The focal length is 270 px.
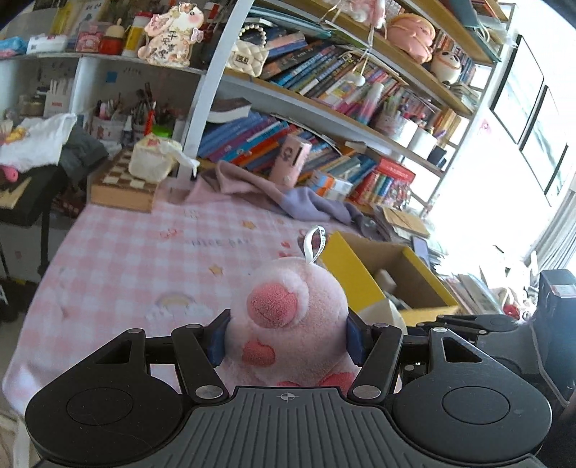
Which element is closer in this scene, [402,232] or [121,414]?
[121,414]

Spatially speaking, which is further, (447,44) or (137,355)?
(447,44)

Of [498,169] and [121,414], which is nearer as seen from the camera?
[121,414]

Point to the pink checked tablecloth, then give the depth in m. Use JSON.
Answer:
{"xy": [143, 259], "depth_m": 0.406}

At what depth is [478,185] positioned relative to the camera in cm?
145.7

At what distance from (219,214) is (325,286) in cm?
54.1

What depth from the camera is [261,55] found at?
566 mm

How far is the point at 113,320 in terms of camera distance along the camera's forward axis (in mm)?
293

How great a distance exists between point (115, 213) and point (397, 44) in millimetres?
885

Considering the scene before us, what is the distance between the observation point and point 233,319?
116 millimetres

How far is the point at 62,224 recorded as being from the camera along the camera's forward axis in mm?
724

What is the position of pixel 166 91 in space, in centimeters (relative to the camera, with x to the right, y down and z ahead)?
(-42.8, -54.2, 74.4)

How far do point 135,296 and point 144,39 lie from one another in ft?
2.121

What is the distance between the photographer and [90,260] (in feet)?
1.138

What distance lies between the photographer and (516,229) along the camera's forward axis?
1.964m

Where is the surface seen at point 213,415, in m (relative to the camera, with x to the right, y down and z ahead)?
(-0.017, 0.038, 0.051)

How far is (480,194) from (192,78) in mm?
1844

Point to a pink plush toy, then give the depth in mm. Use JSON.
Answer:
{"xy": [288, 316], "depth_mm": 108}

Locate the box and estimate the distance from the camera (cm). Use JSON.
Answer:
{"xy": [345, 266], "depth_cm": 47.4}

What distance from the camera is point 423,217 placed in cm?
104.7
